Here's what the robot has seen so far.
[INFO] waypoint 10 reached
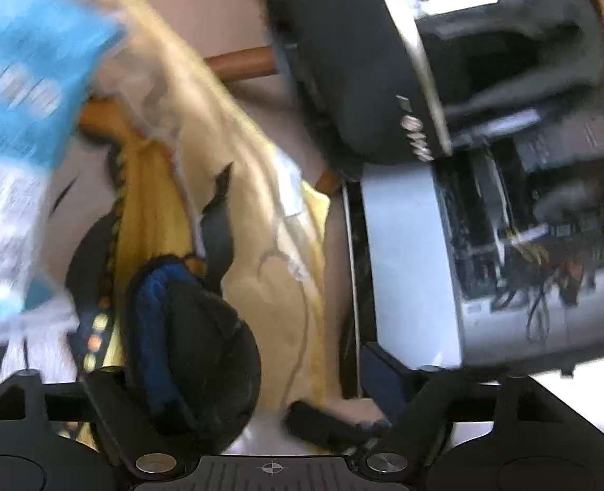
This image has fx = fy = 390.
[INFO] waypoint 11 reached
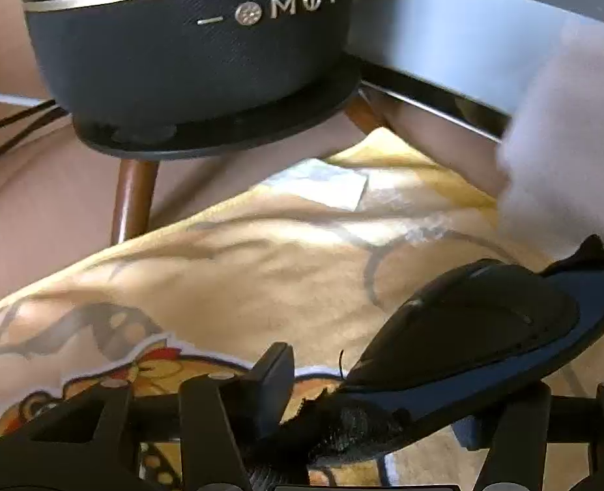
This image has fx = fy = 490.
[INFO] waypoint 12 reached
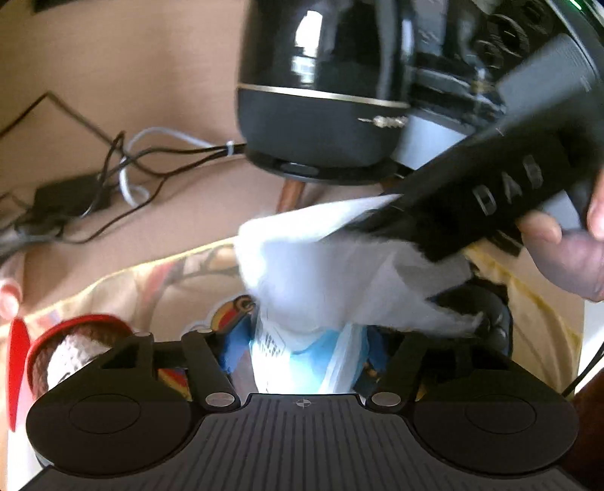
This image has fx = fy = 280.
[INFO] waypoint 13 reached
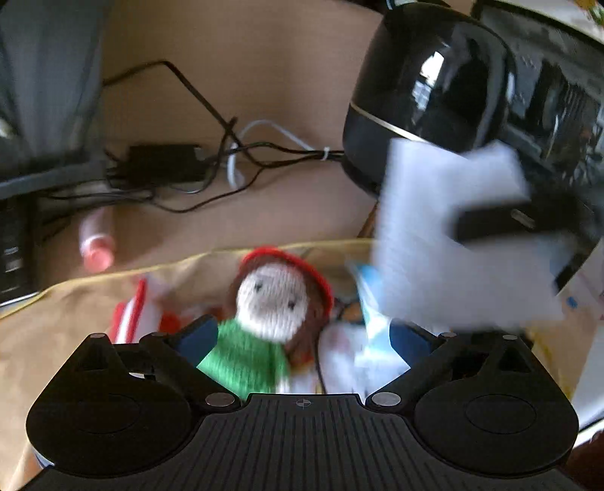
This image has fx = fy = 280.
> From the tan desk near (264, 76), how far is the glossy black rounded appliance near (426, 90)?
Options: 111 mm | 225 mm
225 mm
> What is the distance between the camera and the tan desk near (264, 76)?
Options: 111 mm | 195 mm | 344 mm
344 mm
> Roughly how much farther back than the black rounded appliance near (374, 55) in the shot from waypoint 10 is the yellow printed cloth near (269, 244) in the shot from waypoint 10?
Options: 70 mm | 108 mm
70 mm
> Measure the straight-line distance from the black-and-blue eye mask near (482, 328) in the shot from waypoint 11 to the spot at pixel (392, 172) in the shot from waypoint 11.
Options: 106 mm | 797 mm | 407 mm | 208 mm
208 mm
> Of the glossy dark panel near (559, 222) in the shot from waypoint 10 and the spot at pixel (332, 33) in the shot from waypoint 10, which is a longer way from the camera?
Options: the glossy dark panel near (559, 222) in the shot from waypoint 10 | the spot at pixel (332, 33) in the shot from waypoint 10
the glossy dark panel near (559, 222) in the shot from waypoint 10
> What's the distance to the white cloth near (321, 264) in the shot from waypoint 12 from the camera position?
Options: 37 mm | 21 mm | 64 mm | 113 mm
113 mm
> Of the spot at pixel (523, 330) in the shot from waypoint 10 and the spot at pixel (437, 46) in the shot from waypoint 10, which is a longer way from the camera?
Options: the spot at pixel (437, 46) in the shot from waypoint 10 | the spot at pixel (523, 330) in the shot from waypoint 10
the spot at pixel (523, 330) in the shot from waypoint 10
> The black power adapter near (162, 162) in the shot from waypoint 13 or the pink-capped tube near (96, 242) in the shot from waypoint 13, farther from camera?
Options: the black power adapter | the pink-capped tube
the black power adapter
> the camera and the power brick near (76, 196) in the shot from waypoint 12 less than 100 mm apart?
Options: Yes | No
No
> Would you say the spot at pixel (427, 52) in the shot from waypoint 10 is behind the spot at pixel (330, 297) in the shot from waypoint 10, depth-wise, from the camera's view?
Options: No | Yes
No
